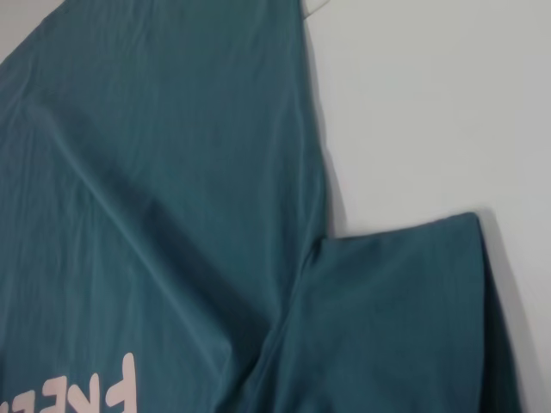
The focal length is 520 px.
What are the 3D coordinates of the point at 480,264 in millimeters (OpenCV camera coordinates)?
(82, 23, 216)

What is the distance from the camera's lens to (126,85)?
456 mm

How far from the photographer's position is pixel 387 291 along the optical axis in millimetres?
238

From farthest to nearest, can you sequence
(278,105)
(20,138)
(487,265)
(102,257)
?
1. (20,138)
2. (102,257)
3. (278,105)
4. (487,265)

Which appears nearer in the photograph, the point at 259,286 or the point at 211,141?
the point at 259,286

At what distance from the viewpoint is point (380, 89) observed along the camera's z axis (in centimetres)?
28.3

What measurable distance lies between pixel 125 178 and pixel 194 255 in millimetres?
115

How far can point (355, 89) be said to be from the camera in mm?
294

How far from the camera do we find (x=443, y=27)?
0.270 m

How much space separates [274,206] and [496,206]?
122 millimetres

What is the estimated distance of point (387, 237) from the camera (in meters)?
0.248

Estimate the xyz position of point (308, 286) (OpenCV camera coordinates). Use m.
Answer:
(0.014, 0.039, 0.263)

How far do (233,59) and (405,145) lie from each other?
0.165m

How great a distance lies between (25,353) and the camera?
1.364ft

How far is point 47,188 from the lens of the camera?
0.487m

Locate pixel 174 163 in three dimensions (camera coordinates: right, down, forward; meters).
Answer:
(-0.076, -0.033, 0.375)

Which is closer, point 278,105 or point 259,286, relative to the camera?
point 259,286

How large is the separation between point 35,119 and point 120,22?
0.464ft

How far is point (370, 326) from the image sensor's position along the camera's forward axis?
23.6cm

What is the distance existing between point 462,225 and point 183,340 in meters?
0.175

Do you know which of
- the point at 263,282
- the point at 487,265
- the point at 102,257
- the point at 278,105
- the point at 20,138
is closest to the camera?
the point at 487,265

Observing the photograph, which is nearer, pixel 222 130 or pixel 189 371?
pixel 189 371

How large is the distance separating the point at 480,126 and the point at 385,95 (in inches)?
2.30
